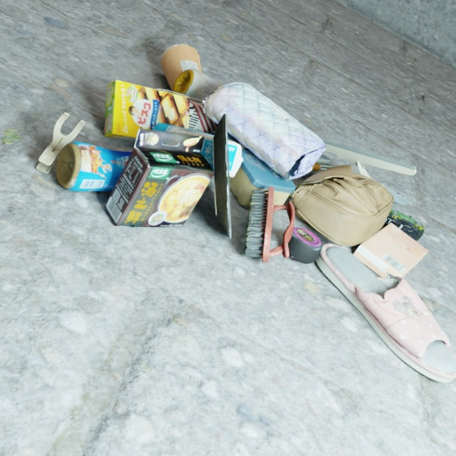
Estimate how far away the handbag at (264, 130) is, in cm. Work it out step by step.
Opposite edges: (213, 91), (312, 168)
True size ~ 20.9 cm
Apparent size = sqrt((312 - 213)**2 + (168 - 91)**2) = 125 px
Focal length ~ 740 px
Distance from the camera = focal length * true size / apparent size = 740 * 20.9 / 125 = 123.7 cm
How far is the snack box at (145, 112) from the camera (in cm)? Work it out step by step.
Opposite edges: (105, 107), (188, 107)
True size ~ 13.3 cm
Apparent size = 188 - 105 = 83 px
Distance from the camera = focal length * true size / apparent size = 740 * 13.3 / 83 = 118.6 cm
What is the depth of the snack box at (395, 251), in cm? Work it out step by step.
Opposite edges: (371, 236), (411, 269)
True size ~ 8.9 cm
Apparent size = sqrt((411 - 371)**2 + (269 - 236)**2) = 52 px
Distance from the camera = focal length * true size / apparent size = 740 * 8.9 / 52 = 126.7 cm
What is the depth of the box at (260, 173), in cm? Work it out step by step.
Opposite edges: (228, 157), (287, 200)
True size ~ 12.2 cm
Apparent size = sqrt((287 - 228)**2 + (200 - 157)**2) = 73 px
Distance from the camera = focal length * true size / apparent size = 740 * 12.2 / 73 = 123.7 cm
